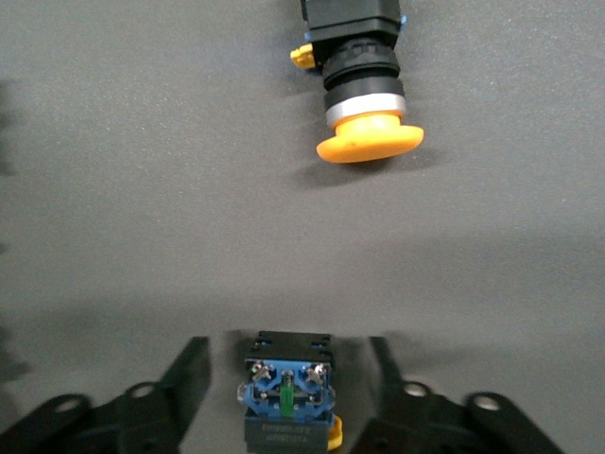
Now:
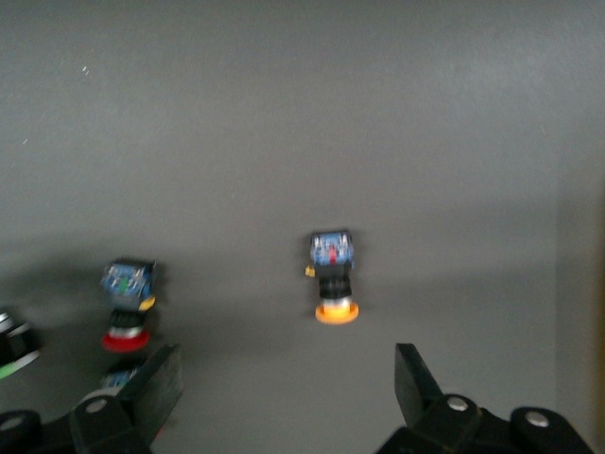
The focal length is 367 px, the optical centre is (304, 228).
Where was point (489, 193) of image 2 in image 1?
out of view
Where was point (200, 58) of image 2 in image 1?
out of view
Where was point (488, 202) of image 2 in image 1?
out of view
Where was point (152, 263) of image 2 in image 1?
out of view
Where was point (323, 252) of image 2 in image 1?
out of view
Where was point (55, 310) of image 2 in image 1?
out of view
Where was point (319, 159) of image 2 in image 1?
out of view
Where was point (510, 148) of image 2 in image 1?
out of view
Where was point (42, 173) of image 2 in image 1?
out of view
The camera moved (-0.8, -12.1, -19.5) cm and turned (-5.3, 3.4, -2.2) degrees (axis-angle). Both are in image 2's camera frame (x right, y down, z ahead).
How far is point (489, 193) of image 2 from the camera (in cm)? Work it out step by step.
Same point in image 1: out of view, so can't triangulate
Estimated depth ≈ 32.3 cm
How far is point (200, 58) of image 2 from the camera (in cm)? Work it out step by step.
Same point in image 1: out of view, so can't triangulate
Estimated depth ≈ 30.3 cm
